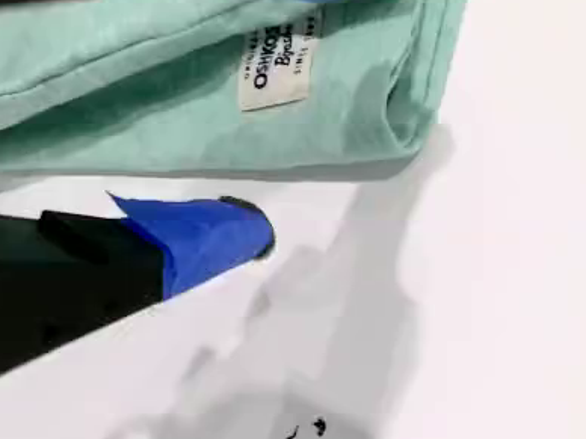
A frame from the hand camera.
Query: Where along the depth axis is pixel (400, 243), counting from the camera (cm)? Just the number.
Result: 13.7
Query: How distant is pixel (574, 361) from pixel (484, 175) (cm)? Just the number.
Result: 4.4
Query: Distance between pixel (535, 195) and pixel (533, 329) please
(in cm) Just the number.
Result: 2.9
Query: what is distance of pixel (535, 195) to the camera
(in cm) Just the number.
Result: 12.4
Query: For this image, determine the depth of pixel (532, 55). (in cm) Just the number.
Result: 13.3
